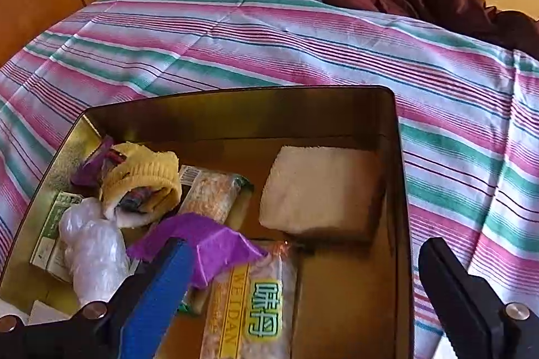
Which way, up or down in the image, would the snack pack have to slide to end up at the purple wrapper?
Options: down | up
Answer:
up
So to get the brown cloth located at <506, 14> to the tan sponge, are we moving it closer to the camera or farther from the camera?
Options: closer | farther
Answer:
closer
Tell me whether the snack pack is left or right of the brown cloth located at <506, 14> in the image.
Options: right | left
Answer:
left
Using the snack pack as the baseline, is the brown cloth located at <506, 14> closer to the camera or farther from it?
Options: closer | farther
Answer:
farther
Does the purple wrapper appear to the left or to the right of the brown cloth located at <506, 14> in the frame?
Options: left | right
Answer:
left
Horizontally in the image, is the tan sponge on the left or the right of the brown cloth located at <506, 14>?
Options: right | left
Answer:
left
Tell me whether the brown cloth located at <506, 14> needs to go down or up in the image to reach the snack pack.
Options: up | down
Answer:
down
